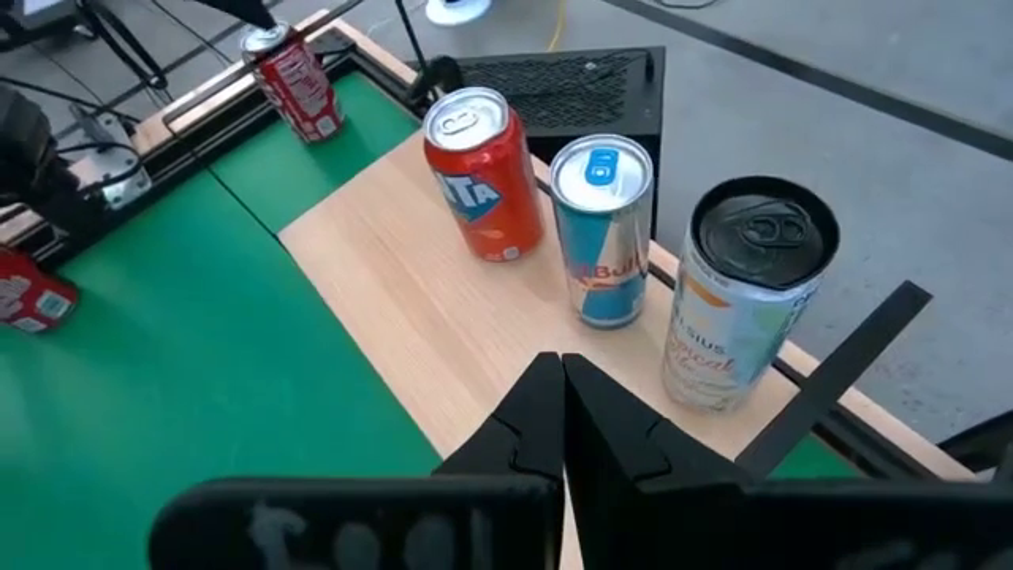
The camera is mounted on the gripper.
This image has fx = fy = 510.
Which half of the frame is the worse place to drop a tool that must not touch the slim can at pixel (762, 243), right or left? Right
Which edge of the photo, left or right, is the slim can at pixel (762, 243) farther from? Left
Starting at the camera, which would the arm touch after the longer straight move, the slim can at pixel (762, 243) or the red can at pixel (477, 144)? The red can
